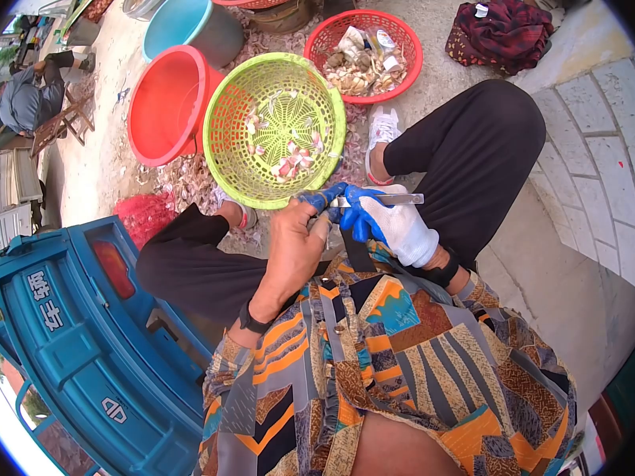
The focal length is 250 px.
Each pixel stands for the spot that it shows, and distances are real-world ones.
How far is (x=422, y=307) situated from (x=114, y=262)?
0.817 m

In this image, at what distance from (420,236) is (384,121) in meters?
0.460

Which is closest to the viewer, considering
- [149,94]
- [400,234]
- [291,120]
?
[400,234]

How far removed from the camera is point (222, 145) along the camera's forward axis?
1.817 feet

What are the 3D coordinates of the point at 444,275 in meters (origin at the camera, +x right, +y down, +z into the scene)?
(0.167, 0.049, 0.288)

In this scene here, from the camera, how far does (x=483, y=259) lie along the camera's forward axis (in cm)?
66.0

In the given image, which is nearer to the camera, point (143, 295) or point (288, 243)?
point (288, 243)

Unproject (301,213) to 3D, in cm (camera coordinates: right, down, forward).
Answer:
(-1.9, -3.0, 29.6)

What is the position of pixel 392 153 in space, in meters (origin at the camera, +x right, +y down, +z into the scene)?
(0.169, -0.189, 0.512)

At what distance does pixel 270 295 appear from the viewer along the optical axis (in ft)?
1.027

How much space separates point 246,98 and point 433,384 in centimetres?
66.9

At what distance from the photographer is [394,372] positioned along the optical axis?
19.8 cm

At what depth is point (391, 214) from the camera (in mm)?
277

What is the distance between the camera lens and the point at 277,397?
0.714 ft

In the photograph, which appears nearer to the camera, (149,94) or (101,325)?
(101,325)

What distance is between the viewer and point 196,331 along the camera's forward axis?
25.46 inches

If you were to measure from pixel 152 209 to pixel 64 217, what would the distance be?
1549 millimetres

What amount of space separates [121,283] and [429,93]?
3.667ft

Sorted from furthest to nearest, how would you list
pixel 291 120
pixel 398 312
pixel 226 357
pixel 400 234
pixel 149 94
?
pixel 149 94, pixel 291 120, pixel 226 357, pixel 400 234, pixel 398 312

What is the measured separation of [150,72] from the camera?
528mm

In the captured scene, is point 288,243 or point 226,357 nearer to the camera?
point 288,243

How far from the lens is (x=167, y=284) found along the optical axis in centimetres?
43.5

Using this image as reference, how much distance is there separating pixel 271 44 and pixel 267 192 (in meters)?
0.676
